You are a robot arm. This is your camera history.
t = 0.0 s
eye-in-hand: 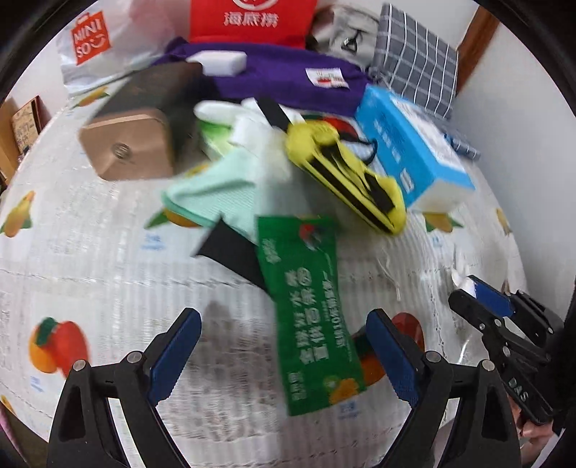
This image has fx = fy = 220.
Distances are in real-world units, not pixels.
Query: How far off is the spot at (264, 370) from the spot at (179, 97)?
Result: Approx. 19.9 centimeters
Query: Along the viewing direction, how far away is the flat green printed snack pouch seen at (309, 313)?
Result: Approx. 12.6 centimeters
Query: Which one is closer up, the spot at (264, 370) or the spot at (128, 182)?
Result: The spot at (264, 370)
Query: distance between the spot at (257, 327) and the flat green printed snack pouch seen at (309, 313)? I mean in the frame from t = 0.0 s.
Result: Approx. 3.2 centimeters
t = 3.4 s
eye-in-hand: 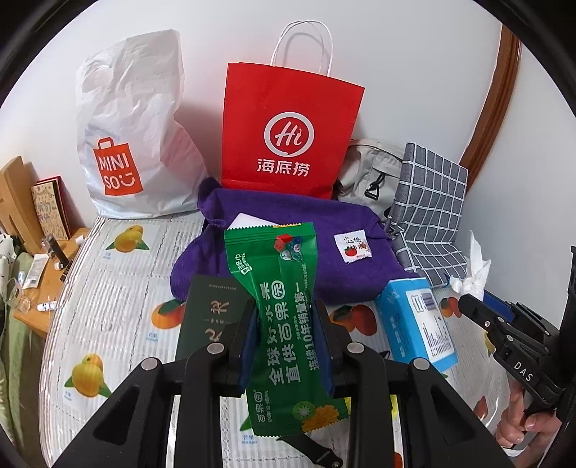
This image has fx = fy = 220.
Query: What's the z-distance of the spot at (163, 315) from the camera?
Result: Approx. 25.7 centimeters
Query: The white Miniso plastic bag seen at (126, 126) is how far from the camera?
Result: Approx. 20.5 centimeters
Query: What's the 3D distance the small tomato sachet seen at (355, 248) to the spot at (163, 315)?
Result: Approx. 33.1 centimeters
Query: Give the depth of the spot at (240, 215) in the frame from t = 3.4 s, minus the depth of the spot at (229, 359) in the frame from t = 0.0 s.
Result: 24.6 centimeters
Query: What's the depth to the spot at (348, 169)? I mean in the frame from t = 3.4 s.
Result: Approx. 43.9 centimeters
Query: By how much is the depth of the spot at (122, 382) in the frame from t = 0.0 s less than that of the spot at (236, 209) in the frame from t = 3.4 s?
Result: 35.3 centimeters
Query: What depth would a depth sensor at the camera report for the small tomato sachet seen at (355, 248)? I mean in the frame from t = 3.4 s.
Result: Approx. 38.8 centimeters
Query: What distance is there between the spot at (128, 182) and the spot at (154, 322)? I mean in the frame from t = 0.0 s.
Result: Approx. 12.1 centimeters
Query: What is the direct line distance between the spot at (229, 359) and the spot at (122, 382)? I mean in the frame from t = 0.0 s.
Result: Approx. 7.2 centimeters
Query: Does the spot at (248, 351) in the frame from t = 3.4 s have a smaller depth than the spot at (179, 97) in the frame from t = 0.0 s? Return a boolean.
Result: True
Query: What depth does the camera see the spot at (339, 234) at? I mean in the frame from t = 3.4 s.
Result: Approx. 42.0 centimeters
